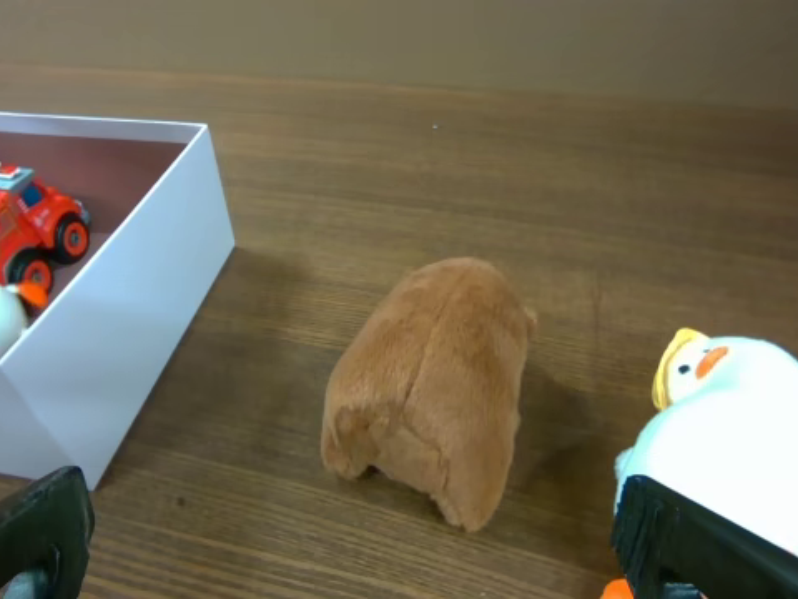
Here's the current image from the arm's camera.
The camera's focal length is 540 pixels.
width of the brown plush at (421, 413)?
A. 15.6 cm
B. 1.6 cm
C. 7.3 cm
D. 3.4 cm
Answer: C
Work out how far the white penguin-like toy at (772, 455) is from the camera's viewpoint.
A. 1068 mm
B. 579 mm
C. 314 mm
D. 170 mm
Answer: D
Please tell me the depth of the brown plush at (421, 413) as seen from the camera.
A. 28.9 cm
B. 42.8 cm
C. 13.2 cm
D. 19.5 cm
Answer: D
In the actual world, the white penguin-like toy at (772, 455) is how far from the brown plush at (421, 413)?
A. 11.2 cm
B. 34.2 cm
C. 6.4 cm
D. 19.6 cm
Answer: A
